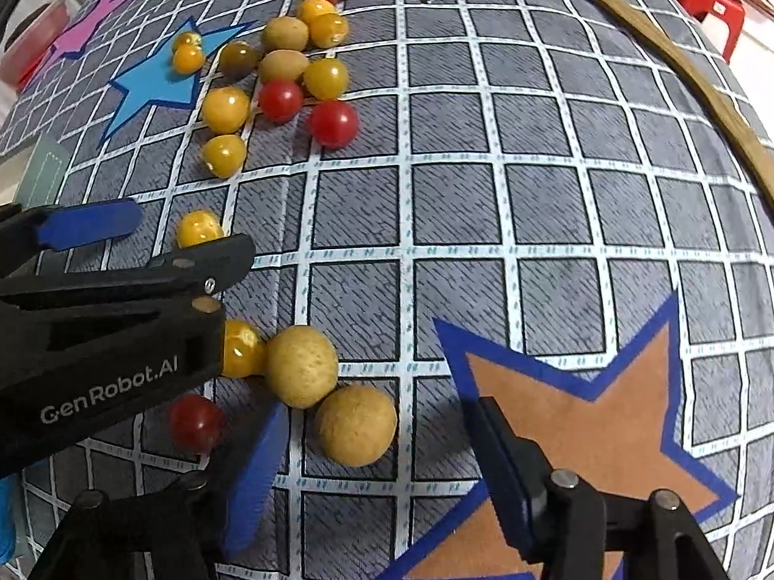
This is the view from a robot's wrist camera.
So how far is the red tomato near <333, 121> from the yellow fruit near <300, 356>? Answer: About 9.5cm.
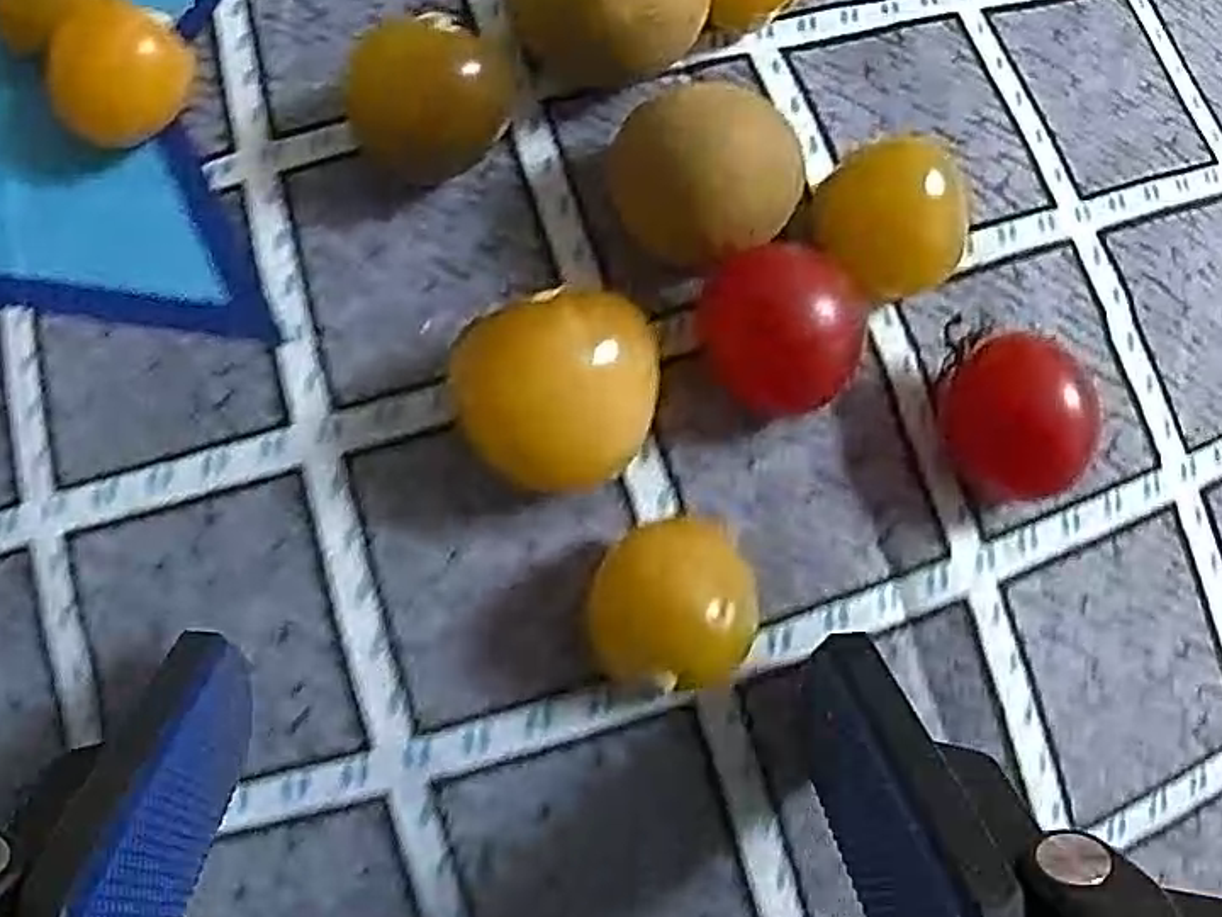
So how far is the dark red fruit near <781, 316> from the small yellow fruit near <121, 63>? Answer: About 9.4cm.
